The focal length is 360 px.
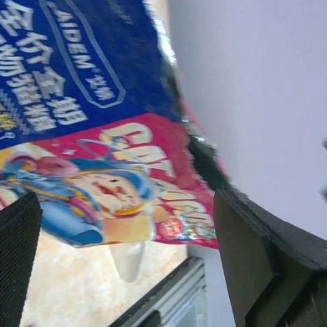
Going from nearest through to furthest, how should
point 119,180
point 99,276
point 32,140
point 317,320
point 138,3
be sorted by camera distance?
point 317,320 → point 138,3 → point 32,140 → point 119,180 → point 99,276

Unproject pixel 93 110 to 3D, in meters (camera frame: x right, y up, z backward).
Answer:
(-0.045, 0.034, -0.226)

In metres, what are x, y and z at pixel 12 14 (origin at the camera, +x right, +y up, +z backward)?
(-0.085, 0.084, -0.193)

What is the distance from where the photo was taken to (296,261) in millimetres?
81

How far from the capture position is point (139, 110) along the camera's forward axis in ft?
0.722

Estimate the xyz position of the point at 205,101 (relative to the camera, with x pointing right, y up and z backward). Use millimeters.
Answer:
(94, 144, -842)

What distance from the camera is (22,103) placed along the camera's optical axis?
0.233m

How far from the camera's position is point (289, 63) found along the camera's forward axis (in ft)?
2.408

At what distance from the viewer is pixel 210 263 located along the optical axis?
94.3 centimetres

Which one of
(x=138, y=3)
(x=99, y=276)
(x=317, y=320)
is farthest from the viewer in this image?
(x=99, y=276)

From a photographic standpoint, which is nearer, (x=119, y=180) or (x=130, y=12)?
(x=130, y=12)

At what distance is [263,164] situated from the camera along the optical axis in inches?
31.96

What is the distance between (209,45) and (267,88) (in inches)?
6.29

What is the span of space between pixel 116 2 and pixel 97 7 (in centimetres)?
1.1

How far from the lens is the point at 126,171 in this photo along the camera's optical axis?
0.274 m

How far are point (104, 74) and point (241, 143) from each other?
0.651 metres

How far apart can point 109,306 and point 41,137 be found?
0.477 m

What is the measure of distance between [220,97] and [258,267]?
0.745 metres

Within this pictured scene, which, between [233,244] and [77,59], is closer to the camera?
[233,244]

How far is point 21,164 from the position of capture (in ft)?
0.909

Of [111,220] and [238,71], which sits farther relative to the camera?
[238,71]

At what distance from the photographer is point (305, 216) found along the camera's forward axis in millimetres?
794

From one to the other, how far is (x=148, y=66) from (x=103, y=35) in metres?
0.030
